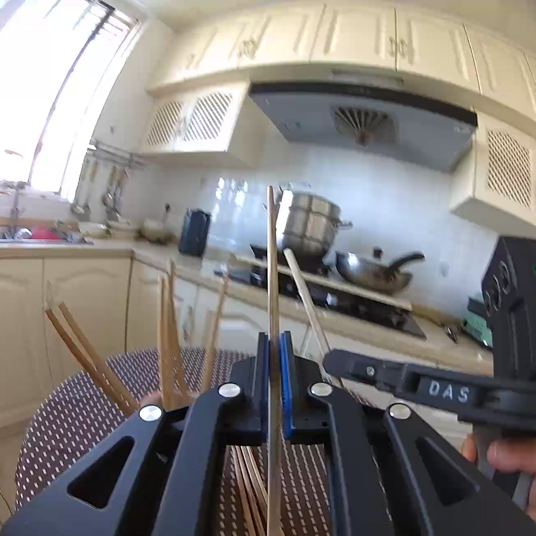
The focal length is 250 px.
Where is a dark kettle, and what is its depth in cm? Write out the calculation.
Position in the image: (194, 233)
Edge pixels: (181, 230), (208, 235)
Size in pixels = √((208 - 181)² + (235 - 230)²) = 27 px
Actual size ≈ 13.9 cm
Distance = focal length · actual size / size in pixels = 250 · 13.9 / 27 = 128.7 cm
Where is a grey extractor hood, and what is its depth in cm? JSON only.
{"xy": [360, 120], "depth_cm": 89.8}
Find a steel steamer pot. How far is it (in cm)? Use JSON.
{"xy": [311, 225], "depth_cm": 95.9}
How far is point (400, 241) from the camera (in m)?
1.119
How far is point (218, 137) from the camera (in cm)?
114.6
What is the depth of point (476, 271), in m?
0.963
